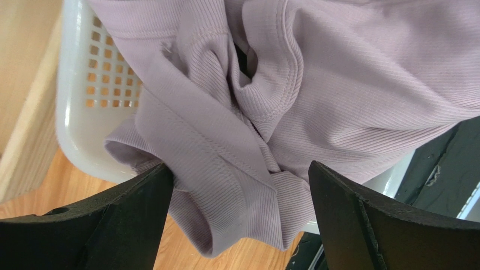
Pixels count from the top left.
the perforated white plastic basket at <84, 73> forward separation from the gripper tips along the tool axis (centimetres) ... 7.4
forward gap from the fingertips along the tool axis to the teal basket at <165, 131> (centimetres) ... teal basket not visible
